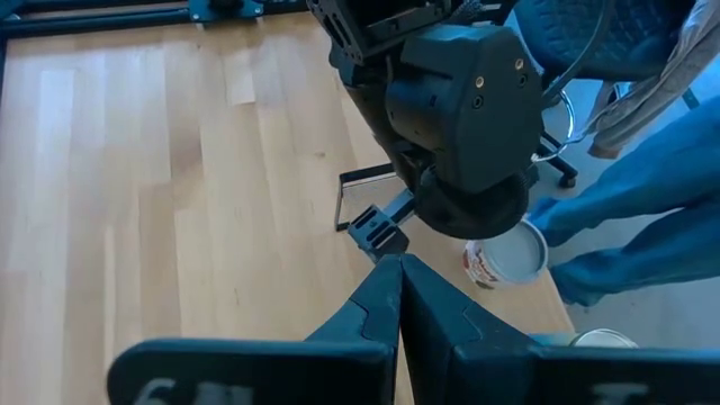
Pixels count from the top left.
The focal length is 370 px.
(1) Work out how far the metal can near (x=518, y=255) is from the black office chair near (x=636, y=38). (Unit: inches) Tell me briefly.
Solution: Best guess: 38.6 inches.
